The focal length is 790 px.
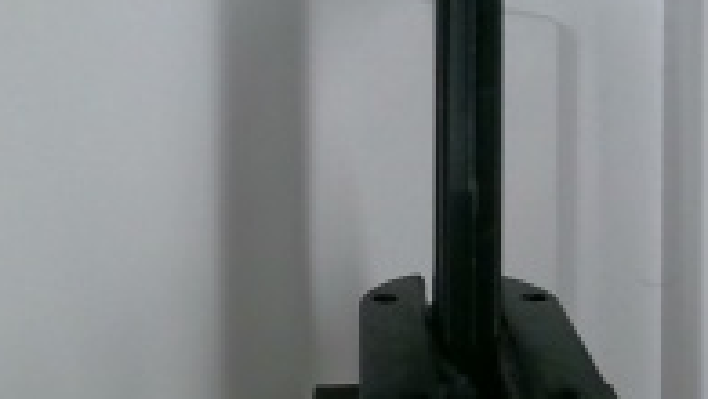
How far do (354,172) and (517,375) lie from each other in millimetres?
196

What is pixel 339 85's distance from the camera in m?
0.279

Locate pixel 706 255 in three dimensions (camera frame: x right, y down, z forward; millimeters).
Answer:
(146, 23, 319)

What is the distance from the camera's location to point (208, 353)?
0.850 feet

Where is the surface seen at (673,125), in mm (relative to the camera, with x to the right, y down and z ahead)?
(130, -30, 319)

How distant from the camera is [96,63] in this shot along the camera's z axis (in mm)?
257

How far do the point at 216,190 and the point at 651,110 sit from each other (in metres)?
0.176

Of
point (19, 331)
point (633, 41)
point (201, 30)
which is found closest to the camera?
point (19, 331)

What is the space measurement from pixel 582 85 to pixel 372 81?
0.086 metres

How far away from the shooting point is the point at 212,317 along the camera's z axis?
0.260 metres

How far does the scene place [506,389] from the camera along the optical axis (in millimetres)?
85

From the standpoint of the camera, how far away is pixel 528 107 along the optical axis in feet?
0.988

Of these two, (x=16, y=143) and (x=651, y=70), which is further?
(x=651, y=70)

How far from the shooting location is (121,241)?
10.02 inches

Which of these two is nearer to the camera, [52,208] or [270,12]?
[52,208]

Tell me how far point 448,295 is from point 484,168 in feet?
0.052

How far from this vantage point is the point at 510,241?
0.962ft

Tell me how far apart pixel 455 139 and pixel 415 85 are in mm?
194

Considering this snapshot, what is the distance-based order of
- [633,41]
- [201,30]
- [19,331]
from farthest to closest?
[633,41] → [201,30] → [19,331]

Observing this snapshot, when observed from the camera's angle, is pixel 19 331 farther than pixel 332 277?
No

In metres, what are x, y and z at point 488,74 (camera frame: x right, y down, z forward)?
(0.016, -0.015, 0.095)

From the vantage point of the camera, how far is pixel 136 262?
0.255 metres

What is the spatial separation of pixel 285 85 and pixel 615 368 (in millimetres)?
167
